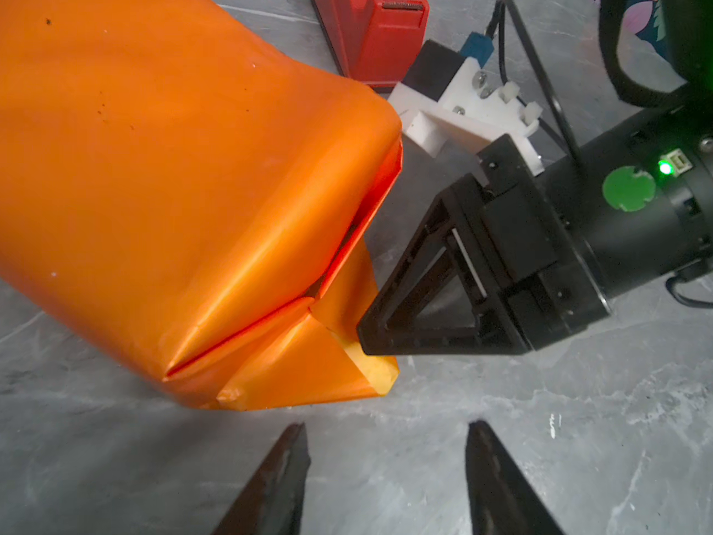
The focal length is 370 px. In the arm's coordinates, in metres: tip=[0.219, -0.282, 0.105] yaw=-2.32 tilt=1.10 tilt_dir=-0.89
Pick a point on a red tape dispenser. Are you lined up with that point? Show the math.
Red tape dispenser: pixel (373, 18)
Going straight down, the gripper lands at: (342, 468)
Gap right in the image ≈ -0.009 m (as if seen from straight overhead; perspective puts the point's pixel right of the landing spot)
Gap up in the image ≈ 0.242 m
Image right, in the arm's axes = (cos(yaw), sin(yaw)) = (cos(-2.32), sin(-2.32)) = (-0.681, -0.732)
Image up, in the arm's axes = (-sin(yaw), cos(yaw)) = (0.732, -0.681)
Move = gap right × image right + gap up × image up = -0.009 × (-0.681, -0.732) + 0.242 × (0.732, -0.681) = (0.183, -0.158) m
Target = tip + move = (0.219, -0.282) + (0.183, -0.158) = (0.402, -0.440) m
Length of the move = √(0.183² + (-0.158)²) = 0.242 m
Lined up (within 0.02 m)? 0.242 ≥ 0.02, so no
